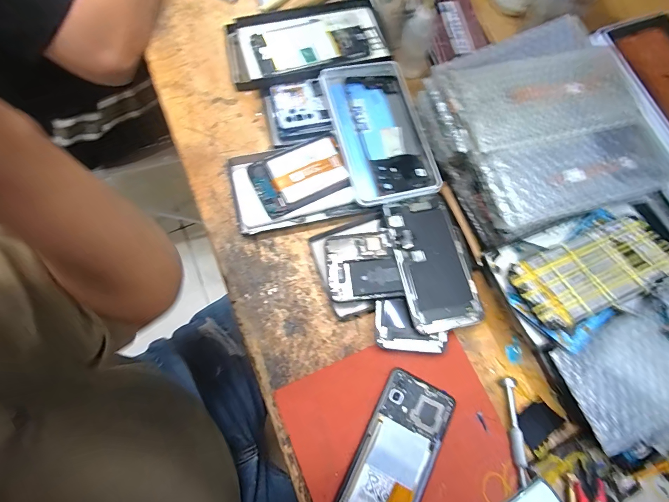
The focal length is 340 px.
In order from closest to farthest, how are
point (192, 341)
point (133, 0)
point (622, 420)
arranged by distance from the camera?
point (622, 420), point (133, 0), point (192, 341)

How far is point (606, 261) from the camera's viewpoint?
1.075ft

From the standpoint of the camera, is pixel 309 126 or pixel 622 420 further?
pixel 309 126

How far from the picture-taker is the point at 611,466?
0.336 m

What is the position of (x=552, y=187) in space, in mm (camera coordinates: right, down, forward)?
(198, -57, 306)

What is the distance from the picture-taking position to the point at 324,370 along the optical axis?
35.4cm

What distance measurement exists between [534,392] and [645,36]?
40.7 centimetres

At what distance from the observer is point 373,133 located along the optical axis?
16.00 inches

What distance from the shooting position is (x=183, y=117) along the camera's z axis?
0.422m

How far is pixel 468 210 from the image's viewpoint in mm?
392

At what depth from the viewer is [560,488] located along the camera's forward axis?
330 mm

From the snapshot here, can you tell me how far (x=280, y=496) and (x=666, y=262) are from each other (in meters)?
0.546

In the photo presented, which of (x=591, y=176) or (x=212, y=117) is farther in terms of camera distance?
(x=212, y=117)

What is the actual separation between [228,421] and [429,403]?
292mm

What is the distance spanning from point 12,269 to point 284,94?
0.325 meters

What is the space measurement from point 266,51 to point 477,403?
0.482 metres

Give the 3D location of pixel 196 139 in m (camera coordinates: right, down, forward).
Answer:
(-0.170, -0.138, 0.416)

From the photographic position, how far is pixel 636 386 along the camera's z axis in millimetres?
308

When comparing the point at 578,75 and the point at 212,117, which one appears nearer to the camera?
the point at 578,75

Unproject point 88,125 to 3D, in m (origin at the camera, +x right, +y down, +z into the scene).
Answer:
(-0.411, -0.209, 0.563)

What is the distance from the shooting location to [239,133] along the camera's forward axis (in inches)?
16.76

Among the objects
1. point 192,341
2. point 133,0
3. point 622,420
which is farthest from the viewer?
point 192,341

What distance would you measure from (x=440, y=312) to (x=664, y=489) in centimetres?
28.4
